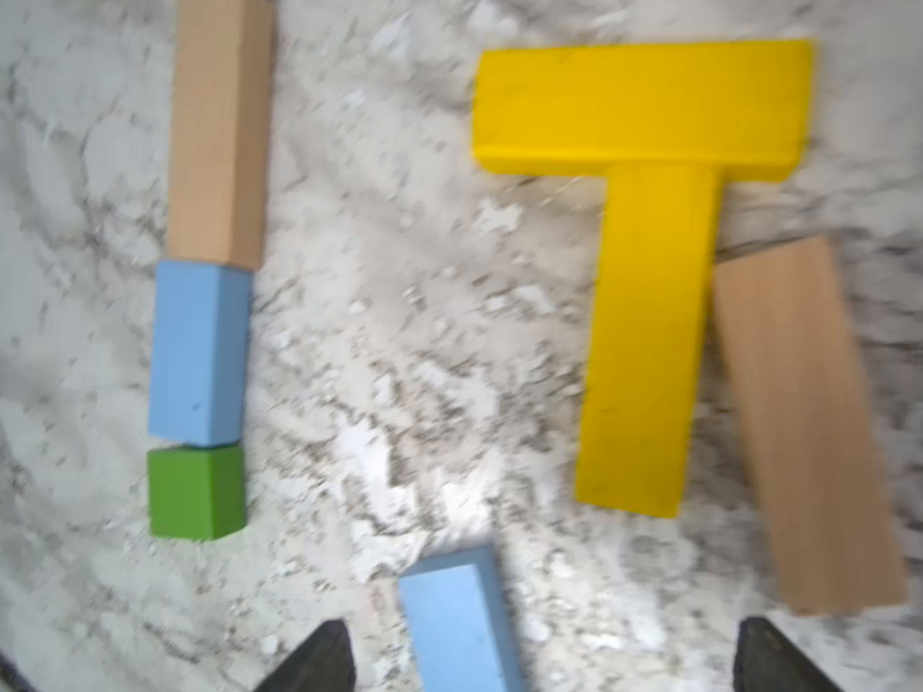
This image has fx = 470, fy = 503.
Determine whether the yellow bar @ 662,212 is positioned to the right of the gripper in the frame. Yes
Am I to the right of the green cube, meaning I should slide left? Yes
Are you pointing at the short blue block @ 450,585 closely enough that the miss is under 0.018 m? No
From the wrist camera's point of view, how high or low is the yellow bar @ 662,212 relative to the gripper's aim? Reply in plain English. Around 0.068 m up, I think.
